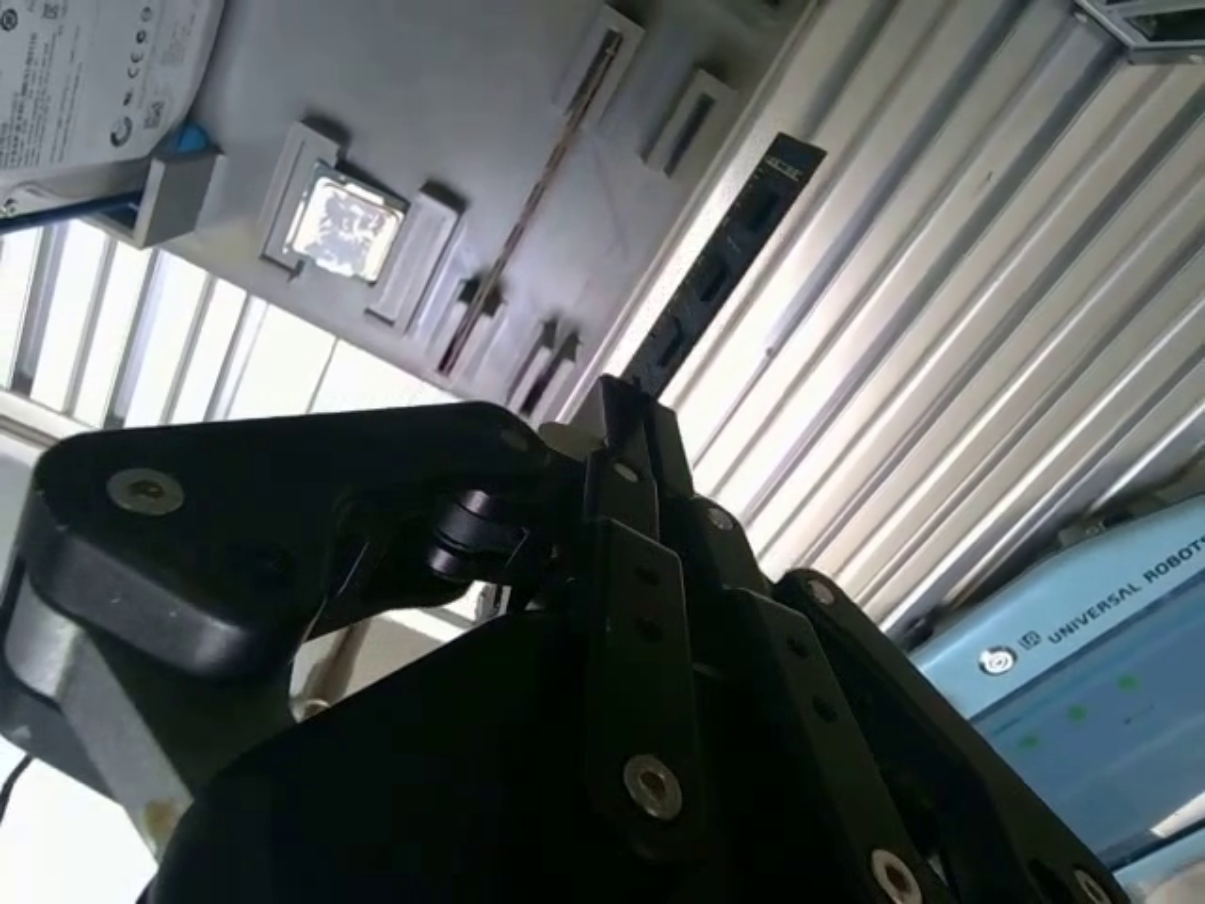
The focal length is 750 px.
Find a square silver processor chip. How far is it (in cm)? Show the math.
Pixel: (345, 230)
Endpoints: (300, 205), (390, 248)
Size in the image = sqrt((390 - 300)**2 + (248 - 205)**2) = 100 px
True size ~ 3.5 cm
Distance from the camera = focal length * true size / size in the image = 750 * 3.5 / 100 = 26.2 cm
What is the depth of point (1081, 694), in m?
0.360
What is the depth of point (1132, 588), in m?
0.328
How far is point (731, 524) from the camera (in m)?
0.127
